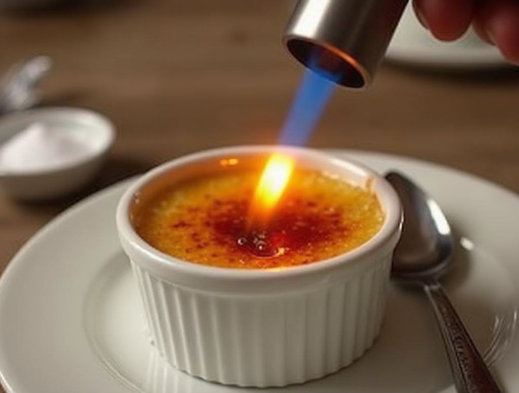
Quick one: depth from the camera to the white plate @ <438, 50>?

65.3 centimetres

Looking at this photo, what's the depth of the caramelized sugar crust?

45.9 centimetres

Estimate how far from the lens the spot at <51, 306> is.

46.7 centimetres

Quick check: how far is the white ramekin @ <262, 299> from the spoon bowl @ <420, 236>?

9.0 centimetres

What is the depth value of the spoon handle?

43.5 centimetres

